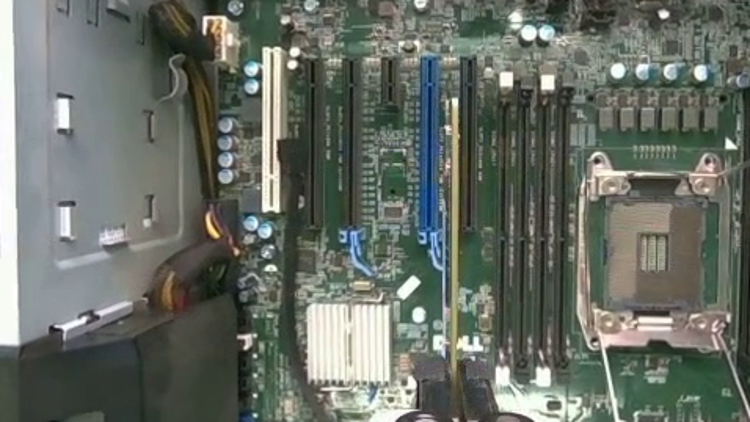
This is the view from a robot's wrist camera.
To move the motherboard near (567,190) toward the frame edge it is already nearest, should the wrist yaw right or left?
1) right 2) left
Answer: 2)
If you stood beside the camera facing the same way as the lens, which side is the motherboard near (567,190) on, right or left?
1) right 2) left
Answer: 1)
